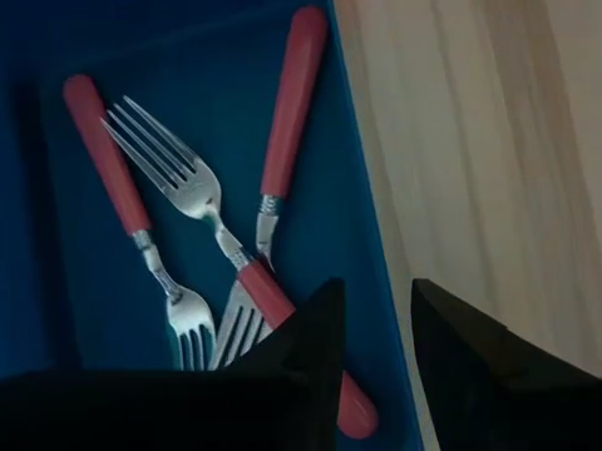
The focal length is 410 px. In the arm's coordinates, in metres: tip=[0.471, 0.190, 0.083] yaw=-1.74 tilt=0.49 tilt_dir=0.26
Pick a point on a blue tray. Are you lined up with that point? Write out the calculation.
Blue tray: pixel (361, 188)
Spot straight below the gripper: (412, 285)
Gap right in the image ≈ -0.023 m
Gap up in the image ≈ 0.047 m
Image right, in the arm's axes = (cos(yaw), sin(yaw)) = (cos(-1.74), sin(-1.74)) = (-0.168, -0.986)
Image up, in the arm's axes = (-sin(yaw), cos(yaw)) = (0.986, -0.168)
Move = gap right · image right + gap up · image up = -0.023 · (-0.168, -0.986) + 0.047 · (0.986, -0.168) = (0.050, 0.015) m
Goal = tip + move = (0.471, 0.190) + (0.050, 0.015) = (0.521, 0.205) m
Distance to move = √(0.050² + 0.015²) = 0.052 m
Lined up (within 0.02 m)? 0.052 ≥ 0.02, so no
